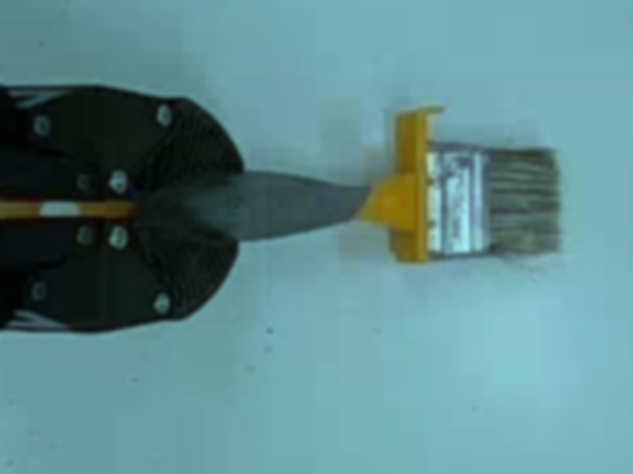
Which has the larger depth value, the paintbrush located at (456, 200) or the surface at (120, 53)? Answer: The paintbrush located at (456, 200)
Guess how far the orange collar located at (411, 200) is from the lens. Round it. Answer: 25 centimeters
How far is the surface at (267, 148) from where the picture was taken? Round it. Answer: 24 centimeters
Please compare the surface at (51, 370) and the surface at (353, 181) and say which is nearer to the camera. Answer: The surface at (51, 370)
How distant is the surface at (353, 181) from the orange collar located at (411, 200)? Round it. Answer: 3 centimeters
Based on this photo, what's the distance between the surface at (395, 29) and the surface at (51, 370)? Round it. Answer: 19 centimeters
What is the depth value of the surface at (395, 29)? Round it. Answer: 27 centimeters
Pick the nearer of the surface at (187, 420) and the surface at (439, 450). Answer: The surface at (187, 420)
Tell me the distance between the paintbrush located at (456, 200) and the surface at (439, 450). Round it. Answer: 11 centimeters
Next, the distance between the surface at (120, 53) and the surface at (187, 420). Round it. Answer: 13 centimeters
